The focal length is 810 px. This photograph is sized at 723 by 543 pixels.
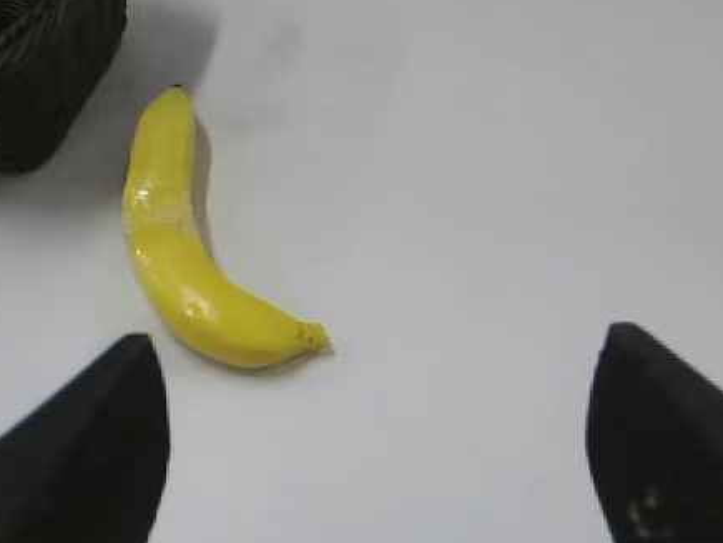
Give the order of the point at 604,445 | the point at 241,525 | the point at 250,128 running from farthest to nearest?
the point at 250,128, the point at 241,525, the point at 604,445

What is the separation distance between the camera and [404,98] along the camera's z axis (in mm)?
478

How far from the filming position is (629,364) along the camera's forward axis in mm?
106

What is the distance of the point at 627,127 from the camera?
463 mm

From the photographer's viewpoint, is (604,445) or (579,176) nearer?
(604,445)

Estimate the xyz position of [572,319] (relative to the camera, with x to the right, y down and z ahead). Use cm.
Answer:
(10.2, 2.3, 39.2)

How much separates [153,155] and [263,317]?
0.111 metres

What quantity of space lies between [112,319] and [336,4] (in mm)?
260

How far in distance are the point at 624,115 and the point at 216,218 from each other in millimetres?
241

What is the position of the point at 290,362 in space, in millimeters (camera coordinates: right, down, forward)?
(-33, 42, 380)

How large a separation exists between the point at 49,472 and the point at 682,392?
71 millimetres

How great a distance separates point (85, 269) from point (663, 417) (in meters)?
0.360

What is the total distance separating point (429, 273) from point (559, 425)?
0.319 ft

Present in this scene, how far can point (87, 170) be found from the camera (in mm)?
449

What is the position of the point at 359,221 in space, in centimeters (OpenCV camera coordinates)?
(-0.1, -2.6, 42.6)

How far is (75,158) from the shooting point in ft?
1.488

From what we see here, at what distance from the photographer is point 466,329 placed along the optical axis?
38.9 cm

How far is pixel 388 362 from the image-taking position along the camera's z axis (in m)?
0.380

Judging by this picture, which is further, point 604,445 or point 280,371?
point 280,371

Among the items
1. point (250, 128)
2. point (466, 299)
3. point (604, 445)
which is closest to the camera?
point (604, 445)

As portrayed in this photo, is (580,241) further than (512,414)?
Yes

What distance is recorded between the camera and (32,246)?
16.52 inches

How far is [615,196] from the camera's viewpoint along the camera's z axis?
1.426ft
